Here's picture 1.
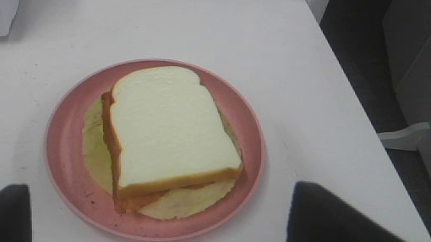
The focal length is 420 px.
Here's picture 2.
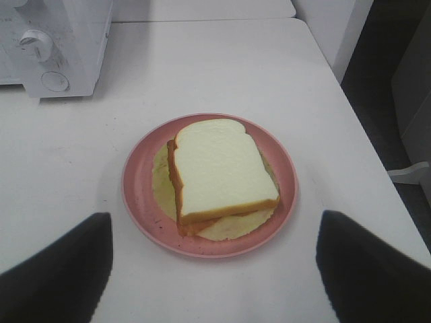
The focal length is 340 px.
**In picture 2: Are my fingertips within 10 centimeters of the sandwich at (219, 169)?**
No

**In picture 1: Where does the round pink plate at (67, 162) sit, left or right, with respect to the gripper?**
left

